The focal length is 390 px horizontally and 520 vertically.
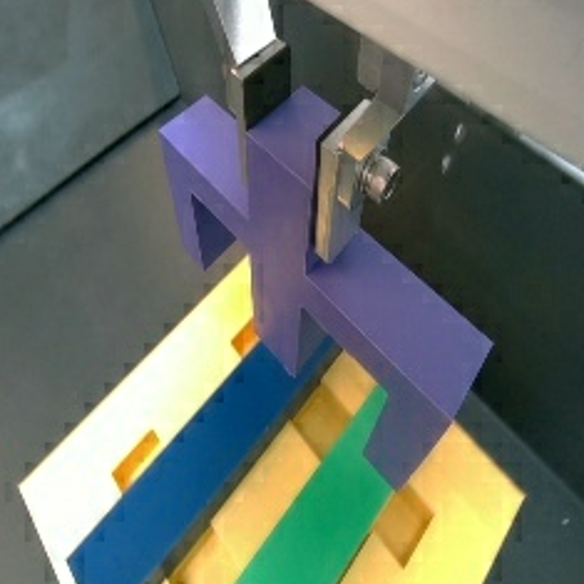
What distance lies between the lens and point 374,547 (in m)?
0.236

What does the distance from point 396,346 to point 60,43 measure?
45.1 centimetres

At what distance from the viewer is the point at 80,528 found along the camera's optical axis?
234 mm

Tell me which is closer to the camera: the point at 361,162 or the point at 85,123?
the point at 361,162

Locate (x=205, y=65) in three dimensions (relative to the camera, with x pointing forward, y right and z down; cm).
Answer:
(41.2, -9.4, -18.4)

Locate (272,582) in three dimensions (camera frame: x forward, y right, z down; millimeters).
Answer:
(204, -11, 115)

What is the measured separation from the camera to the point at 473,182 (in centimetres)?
27.5

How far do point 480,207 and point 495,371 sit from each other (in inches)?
4.08

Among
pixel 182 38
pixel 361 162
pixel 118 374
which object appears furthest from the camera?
pixel 182 38

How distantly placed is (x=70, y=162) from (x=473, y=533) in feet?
1.483

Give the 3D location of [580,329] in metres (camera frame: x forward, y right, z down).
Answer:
(0.262, 0.190, 0.018)

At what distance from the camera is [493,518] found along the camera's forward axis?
0.245 meters

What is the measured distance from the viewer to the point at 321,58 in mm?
314

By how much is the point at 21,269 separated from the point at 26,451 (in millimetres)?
144

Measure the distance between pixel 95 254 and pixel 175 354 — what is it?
161 millimetres

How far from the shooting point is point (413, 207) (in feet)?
1.040

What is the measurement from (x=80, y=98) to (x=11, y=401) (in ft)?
0.832

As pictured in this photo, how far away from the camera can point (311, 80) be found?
0.330 meters

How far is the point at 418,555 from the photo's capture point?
235 mm

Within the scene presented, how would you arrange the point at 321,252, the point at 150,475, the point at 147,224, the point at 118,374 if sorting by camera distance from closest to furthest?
the point at 321,252, the point at 150,475, the point at 118,374, the point at 147,224

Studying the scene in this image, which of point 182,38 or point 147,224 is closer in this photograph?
point 147,224

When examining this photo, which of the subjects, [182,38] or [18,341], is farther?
[182,38]

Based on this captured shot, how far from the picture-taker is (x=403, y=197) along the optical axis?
320 mm
